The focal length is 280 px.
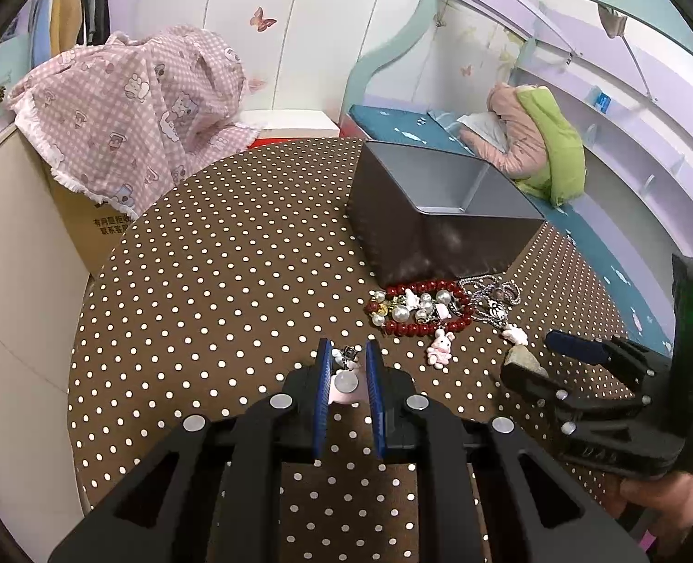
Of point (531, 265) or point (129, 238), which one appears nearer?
point (129, 238)

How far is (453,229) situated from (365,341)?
3.43 inches

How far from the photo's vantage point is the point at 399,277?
0.621 ft

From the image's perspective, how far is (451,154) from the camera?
0.744 feet

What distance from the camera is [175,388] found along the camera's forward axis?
12.1 centimetres

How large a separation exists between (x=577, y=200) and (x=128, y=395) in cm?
193.6

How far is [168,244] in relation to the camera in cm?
18.0

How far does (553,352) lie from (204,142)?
118.0 cm

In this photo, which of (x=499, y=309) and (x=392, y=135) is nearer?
(x=499, y=309)

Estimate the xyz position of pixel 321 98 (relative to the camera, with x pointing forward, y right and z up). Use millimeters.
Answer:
(1264, -132, 965)

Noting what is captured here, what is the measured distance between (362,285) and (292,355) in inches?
2.78

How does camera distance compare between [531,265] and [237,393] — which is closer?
[237,393]

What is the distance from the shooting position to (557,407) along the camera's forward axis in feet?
0.340

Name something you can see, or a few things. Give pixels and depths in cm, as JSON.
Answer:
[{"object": "worktop", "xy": [209, 280], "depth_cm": 16.9}, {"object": "pink charm", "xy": [343, 386], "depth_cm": 11.1}]

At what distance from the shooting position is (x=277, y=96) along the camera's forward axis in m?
1.179

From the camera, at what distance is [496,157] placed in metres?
1.125

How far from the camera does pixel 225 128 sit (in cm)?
96.2

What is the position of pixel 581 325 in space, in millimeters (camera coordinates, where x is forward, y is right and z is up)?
(218, 248, -48)
